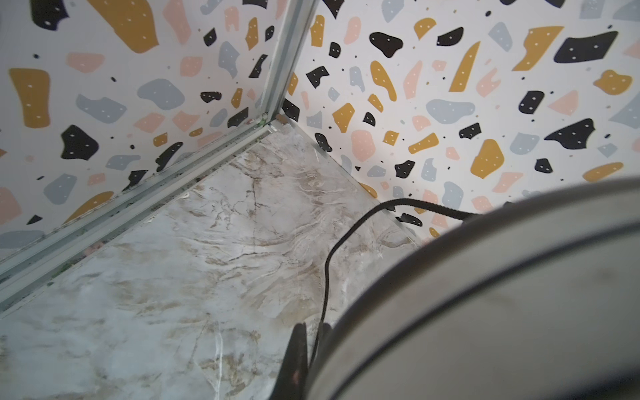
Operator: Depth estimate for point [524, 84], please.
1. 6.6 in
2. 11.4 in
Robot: 2.
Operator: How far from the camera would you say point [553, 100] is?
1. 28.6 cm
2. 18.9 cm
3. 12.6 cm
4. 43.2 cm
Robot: 1.
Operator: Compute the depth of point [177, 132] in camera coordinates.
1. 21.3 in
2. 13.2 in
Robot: 2.
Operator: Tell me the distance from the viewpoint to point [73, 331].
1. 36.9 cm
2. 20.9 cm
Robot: 2.
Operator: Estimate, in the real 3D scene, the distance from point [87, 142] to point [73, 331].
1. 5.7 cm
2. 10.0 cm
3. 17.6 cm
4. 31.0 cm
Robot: 3.
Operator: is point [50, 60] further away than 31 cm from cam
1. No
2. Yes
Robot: 1.
